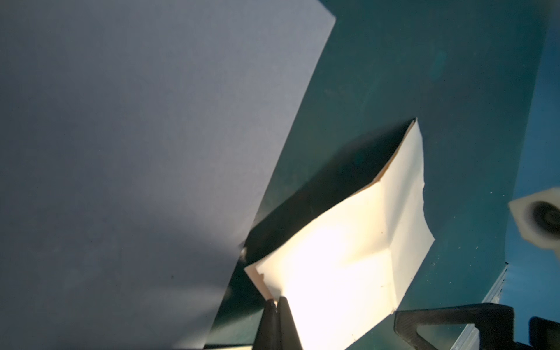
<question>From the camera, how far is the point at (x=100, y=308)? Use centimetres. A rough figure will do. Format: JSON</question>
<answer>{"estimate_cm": 6}</answer>
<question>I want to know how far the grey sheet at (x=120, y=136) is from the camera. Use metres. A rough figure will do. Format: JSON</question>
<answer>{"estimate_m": 0.06}</answer>
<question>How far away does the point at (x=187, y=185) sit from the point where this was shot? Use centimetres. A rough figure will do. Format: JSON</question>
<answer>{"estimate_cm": 7}</answer>
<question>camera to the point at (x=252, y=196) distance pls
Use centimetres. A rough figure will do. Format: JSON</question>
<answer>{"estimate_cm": 8}</answer>
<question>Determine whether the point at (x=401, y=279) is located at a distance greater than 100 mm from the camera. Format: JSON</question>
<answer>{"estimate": true}</answer>
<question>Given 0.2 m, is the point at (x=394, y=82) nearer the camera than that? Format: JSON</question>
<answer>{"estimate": true}</answer>
